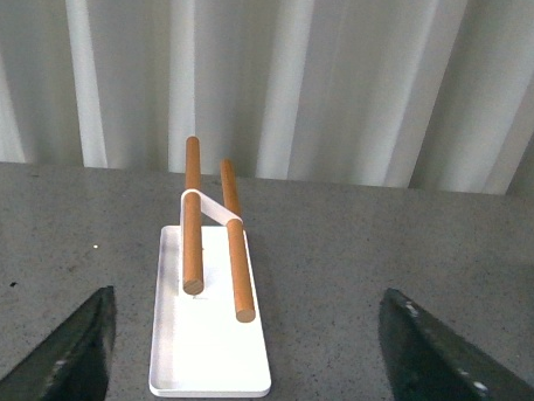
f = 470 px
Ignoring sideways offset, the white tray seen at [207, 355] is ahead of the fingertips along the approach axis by 23cm.
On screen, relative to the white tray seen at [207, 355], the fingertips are higher.
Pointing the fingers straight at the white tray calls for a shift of 0cm left and 27cm down.
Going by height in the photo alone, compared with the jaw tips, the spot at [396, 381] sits lower.
